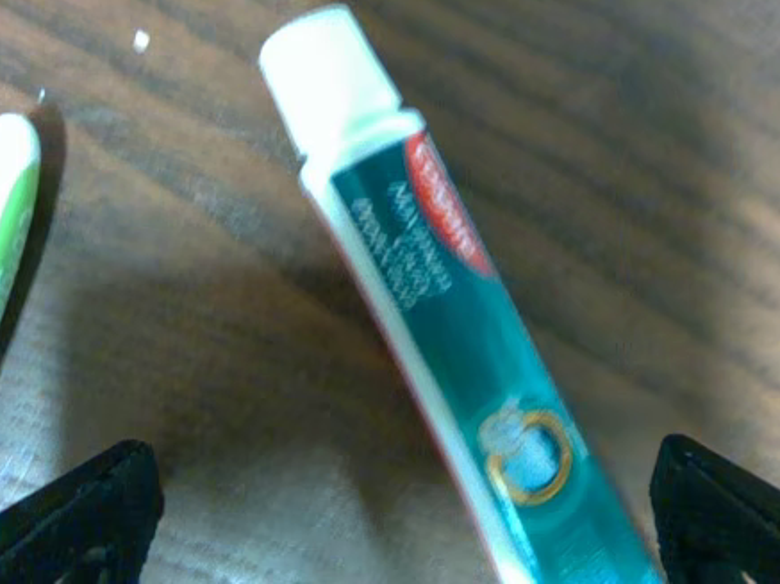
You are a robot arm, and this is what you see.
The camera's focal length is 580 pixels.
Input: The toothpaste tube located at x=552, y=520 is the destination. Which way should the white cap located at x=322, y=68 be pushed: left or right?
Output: right
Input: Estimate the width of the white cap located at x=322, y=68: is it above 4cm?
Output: No
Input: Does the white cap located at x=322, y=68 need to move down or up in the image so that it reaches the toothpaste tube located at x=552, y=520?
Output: down
